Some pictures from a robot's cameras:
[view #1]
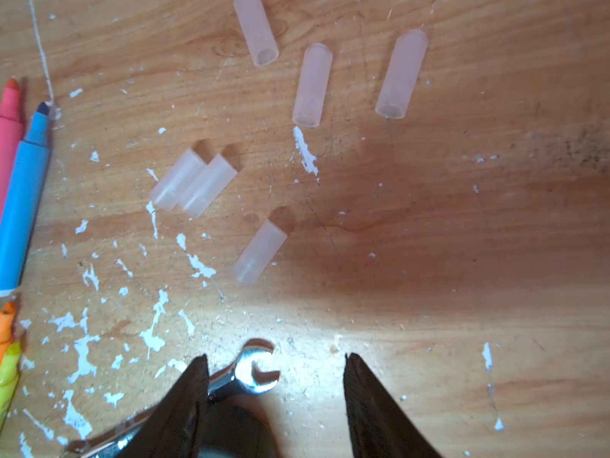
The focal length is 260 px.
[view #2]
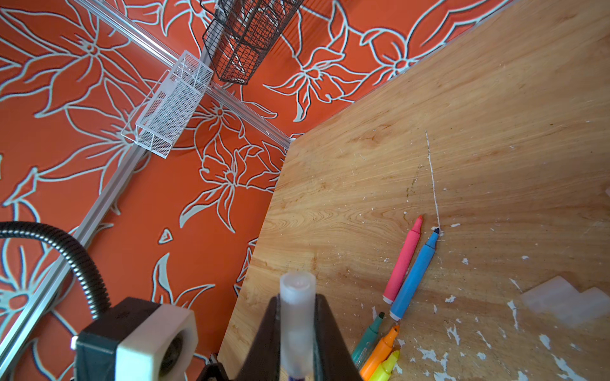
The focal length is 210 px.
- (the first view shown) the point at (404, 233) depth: 5.8 inches
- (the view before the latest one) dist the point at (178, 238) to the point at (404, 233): 5.3 inches
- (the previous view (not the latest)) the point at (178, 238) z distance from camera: 6.0 inches
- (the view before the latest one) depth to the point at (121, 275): 6.1 inches
